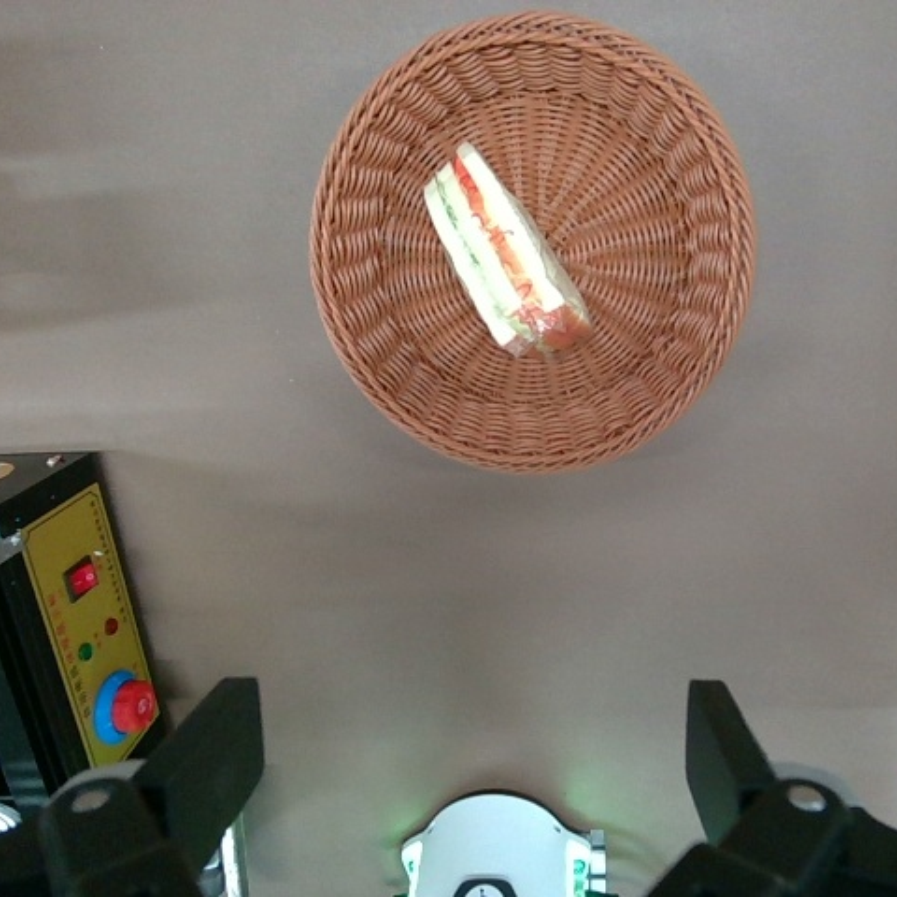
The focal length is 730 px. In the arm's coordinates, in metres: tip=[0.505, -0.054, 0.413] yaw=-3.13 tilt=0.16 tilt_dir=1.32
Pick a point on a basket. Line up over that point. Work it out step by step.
Basket: at (613, 150)
Spot straight below the gripper: (536, 361)
Error right in the picture ~ 0.053 m
Error up in the picture ~ 0.145 m
Picture right, in the arm's axes = (cos(yaw), sin(yaw)) = (cos(-3.13), sin(-3.13)) = (-1.000, -0.012)
Picture up, in the arm's axes = (-sin(yaw), cos(yaw)) = (0.012, -1.000)
Move = error right * picture right + error up * picture up = 0.053 * (-1.000, -0.012) + 0.145 * (0.012, -1.000) = (-0.051, -0.146) m
New position = tip + move = (0.505, -0.054) + (-0.051, -0.146) = (0.454, -0.200) m
Distance to move = sqrt((-0.051)**2 + (-0.146)**2) = 0.155 m
Already lined up (within 0.02 m)? 0.155 >= 0.02, so no
